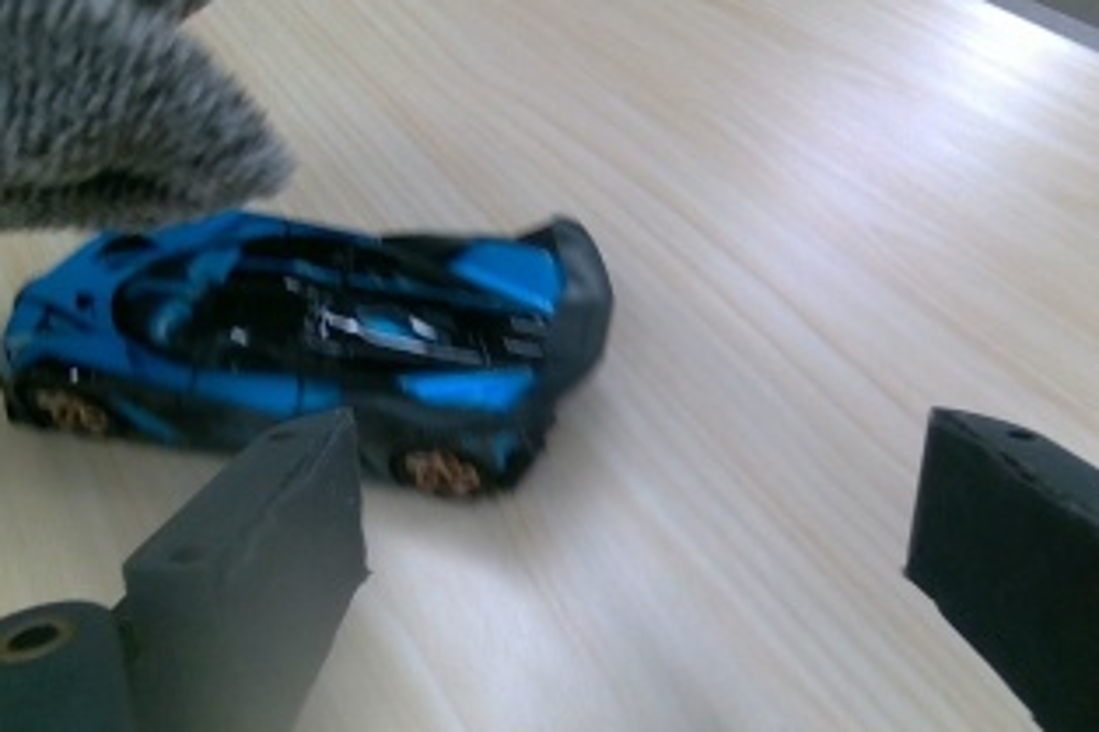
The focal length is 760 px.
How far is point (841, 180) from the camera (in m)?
0.262
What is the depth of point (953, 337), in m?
0.218
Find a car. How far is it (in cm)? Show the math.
Location: (320, 344)
Edges: (1, 346), (599, 359)
Size in the image = √((599 − 1)² + (359 − 346)²) = 598 px
Actual size ≈ 14.1 cm
Depth = focal length × actual size / size in the image = 760 × 14.1 / 598 = 17.9 cm
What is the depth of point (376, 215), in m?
0.242
